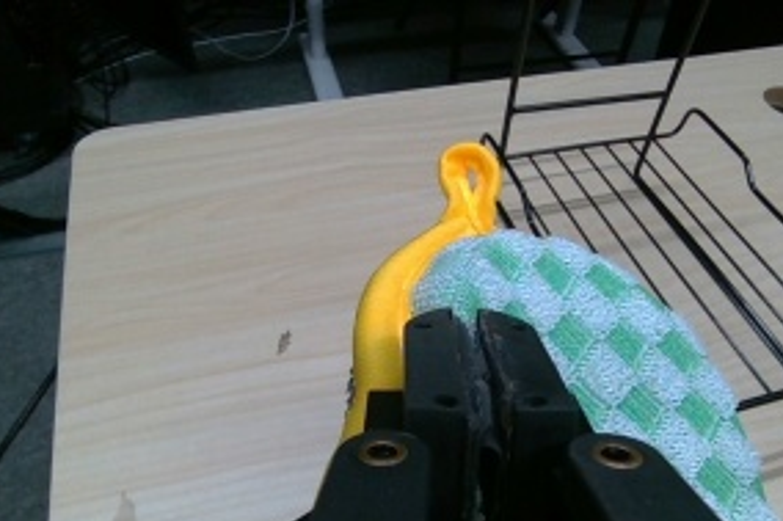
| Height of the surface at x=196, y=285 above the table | 0.000 m. |
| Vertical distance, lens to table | 0.254 m. |
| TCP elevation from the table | 0.161 m. |
